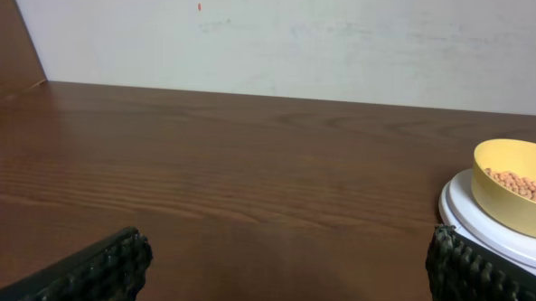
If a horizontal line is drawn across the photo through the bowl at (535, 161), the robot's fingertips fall below it.
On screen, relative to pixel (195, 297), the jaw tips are higher.
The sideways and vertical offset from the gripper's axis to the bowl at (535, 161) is 27 centimetres right and 9 centimetres down.
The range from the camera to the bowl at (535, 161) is 32 centimetres.
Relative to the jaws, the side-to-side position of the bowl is 27 centimetres right.
